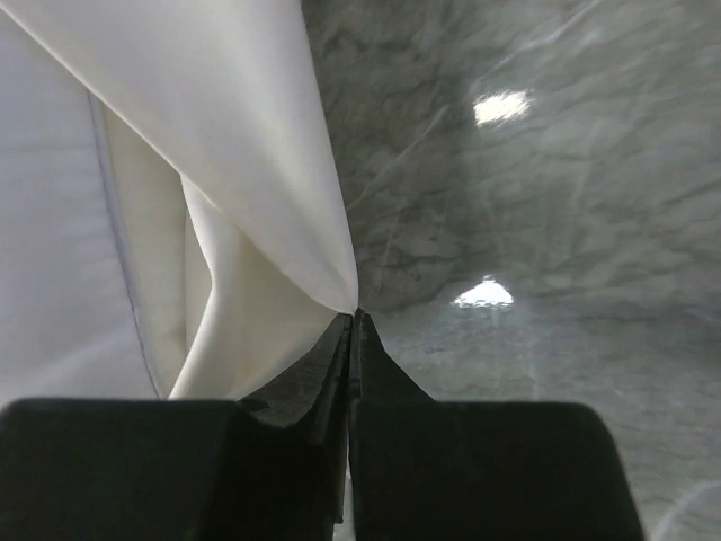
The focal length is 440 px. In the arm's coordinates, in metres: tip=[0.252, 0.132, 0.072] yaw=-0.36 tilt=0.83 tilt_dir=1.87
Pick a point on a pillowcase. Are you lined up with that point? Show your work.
Pillowcase: at (259, 169)
Going straight down, the gripper lands at: (434, 281)
Gap right in the image ≈ -0.047 m
Gap up in the image ≈ 0.049 m
Image right, in the arm's axes = (cos(yaw), sin(yaw)) = (cos(-0.36), sin(-0.36)) = (0.936, -0.352)
Image up, in the arm's axes = (-sin(yaw), cos(yaw)) = (0.352, 0.936)
Move = gap right × image right + gap up × image up = -0.047 × (0.936, -0.352) + 0.049 × (0.352, 0.936) = (-0.027, 0.062) m
Target = tip + move = (0.252, 0.132) + (-0.027, 0.062) = (0.225, 0.194) m
Length of the move = √((-0.027)² + 0.062²) = 0.068 m
Lined up (within 0.02 m)? 0.068 ≥ 0.02, so no
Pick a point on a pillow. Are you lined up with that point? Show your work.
Pillow: at (51, 248)
Going straight down, the gripper lands at: (434, 281)
Gap right in the image ≈ -0.156 m
Gap up in the image ≈ 0.013 m
Image right, in the arm's axes = (cos(yaw), sin(yaw)) = (cos(-0.36), sin(-0.36)) = (0.936, -0.352)
Image up, in the arm's axes = (-sin(yaw), cos(yaw)) = (0.352, 0.936)
Move = gap right × image right + gap up × image up = -0.156 × (0.936, -0.352) + 0.013 × (0.352, 0.936) = (-0.141, 0.067) m
Target = tip + move = (0.252, 0.132) + (-0.141, 0.067) = (0.111, 0.199) m
Length of the move = √((-0.141)² + 0.067²) = 0.156 m
Lined up (within 0.02 m)? 0.156 ≥ 0.02, so no
